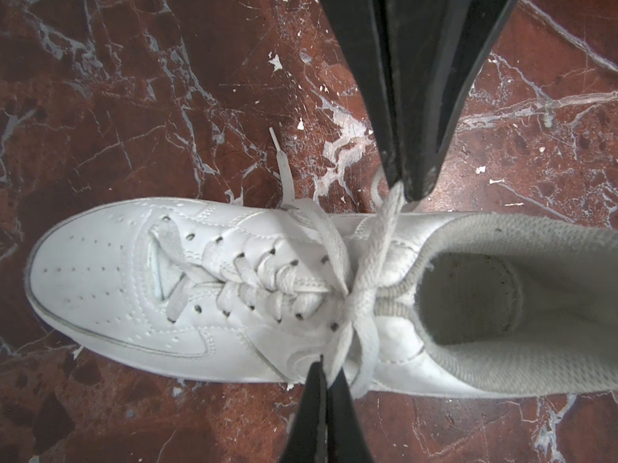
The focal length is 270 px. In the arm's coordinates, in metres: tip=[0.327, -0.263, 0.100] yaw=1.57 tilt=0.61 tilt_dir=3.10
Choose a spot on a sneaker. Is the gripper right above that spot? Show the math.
Sneaker: pixel (114, 277)
Going straight down, the gripper lands at: (320, 323)
Error right in the picture ~ -0.096 m
Error up in the picture ~ 0.032 m
Picture right, in the arm's axes = (cos(yaw), sin(yaw)) = (cos(1.57), sin(1.57)) = (0.001, 1.000)
Picture up, in the arm's axes = (-sin(yaw), cos(yaw)) = (-1.000, 0.001)
Move = error right * picture right + error up * picture up = -0.096 * (0.001, 1.000) + 0.032 * (-1.000, 0.001) = (-0.032, -0.096) m
Target = tip + move = (0.327, -0.263) + (-0.032, -0.096) = (0.295, -0.359) m
Length of the move = sqrt((-0.032)**2 + (-0.096)**2) = 0.101 m
Lined up (within 0.02 m)? 0.101 >= 0.02, so no
